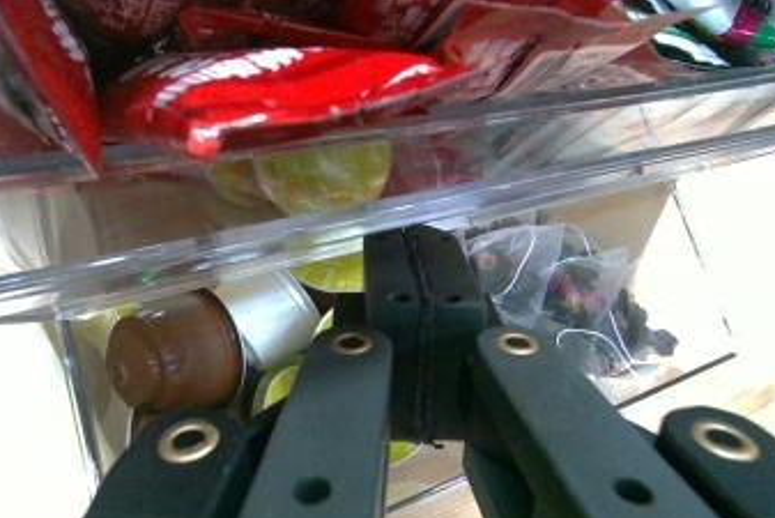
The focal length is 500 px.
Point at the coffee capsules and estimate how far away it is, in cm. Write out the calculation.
Position in the image: (178, 353)
Endpoints: (109, 379), (240, 336)
Size in pixels = sqrt((240 - 109)^2 + (379 - 336)^2) = 138 px
Real size ≈ 4.6 cm
Depth = focal length * real size / size in pixels = 500 * 4.6 / 138 = 16.7 cm
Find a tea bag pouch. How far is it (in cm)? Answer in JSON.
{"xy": [557, 284], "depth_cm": 24.2}
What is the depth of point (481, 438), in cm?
7.9
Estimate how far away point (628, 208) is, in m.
0.251
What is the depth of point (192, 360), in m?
0.173
